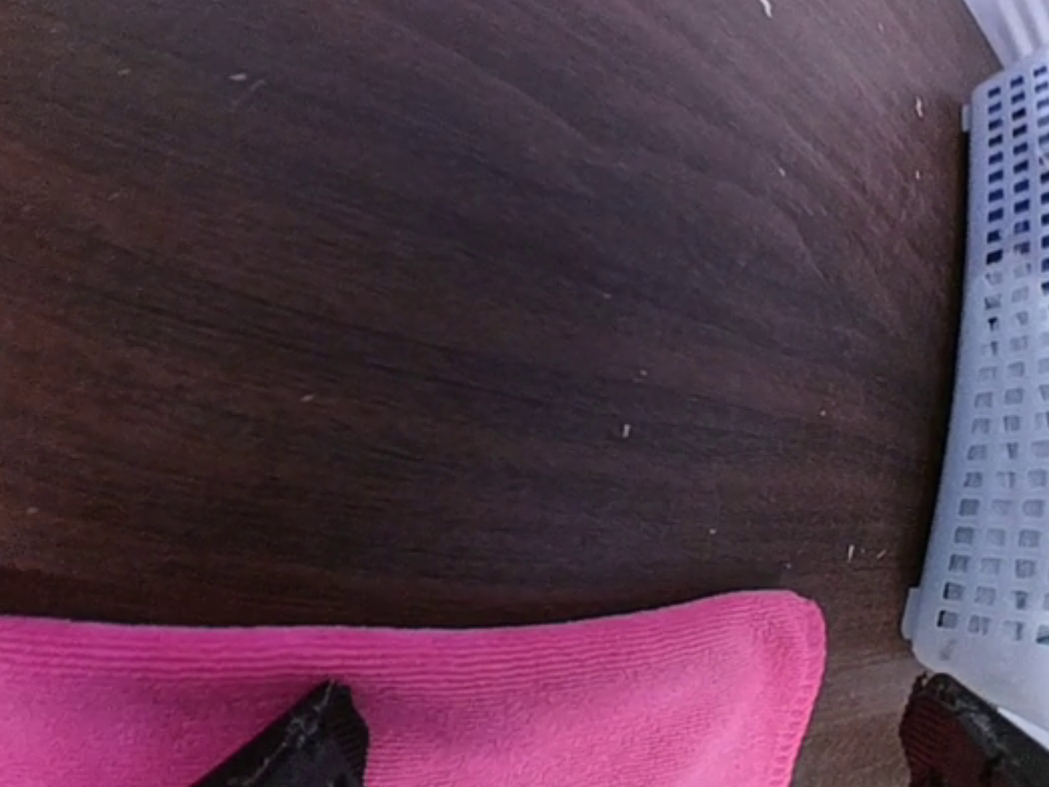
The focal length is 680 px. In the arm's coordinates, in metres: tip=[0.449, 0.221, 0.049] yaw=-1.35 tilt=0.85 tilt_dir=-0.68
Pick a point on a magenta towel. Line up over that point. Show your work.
Magenta towel: at (645, 729)
Where the gripper would land: (523, 672)
Error right in the picture ≈ 0.030 m
Error up in the picture ≈ -0.022 m
Picture right, in the arm's axes = (cos(yaw), sin(yaw)) = (cos(-1.35), sin(-1.35)) = (0.219, -0.976)
Picture up, in the arm's axes = (-sin(yaw), cos(yaw)) = (0.976, 0.219)
Move = error right × picture right + error up × picture up = 0.030 × (0.219, -0.976) + (-0.022) × (0.976, 0.219) = (-0.015, -0.034) m
New position = tip + move = (0.449, 0.221) + (-0.015, -0.034) = (0.434, 0.187) m
Distance to move = √((-0.015)² + (-0.034)²) = 0.037 m
Already lined up (within 0.02 m)? 0.037 ≥ 0.02, so no
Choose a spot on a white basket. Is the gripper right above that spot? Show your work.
White basket: at (1045, 599)
Where the gripper would land: (523, 672)
Error right in the picture ≈ 0.159 m
Error up in the picture ≈ -0.017 m, ignoring height (the point only appears above the landing spot because of the viewpoint)
Picture right, in the arm's axes = (cos(yaw), sin(yaw)) = (cos(-1.35), sin(-1.35)) = (0.219, -0.976)
Picture up, in the arm's axes = (-sin(yaw), cos(yaw)) = (0.976, 0.219)
Move = error right × picture right + error up × picture up = 0.159 × (0.219, -0.976) + (-0.017) × (0.976, 0.219) = (0.018, -0.159) m
New position = tip + move = (0.449, 0.221) + (0.018, -0.159) = (0.467, 0.062) m
Distance to move = √(0.018² + (-0.159)²) = 0.160 m
Lined up (within 0.02 m)? 0.160 ≥ 0.02, so no
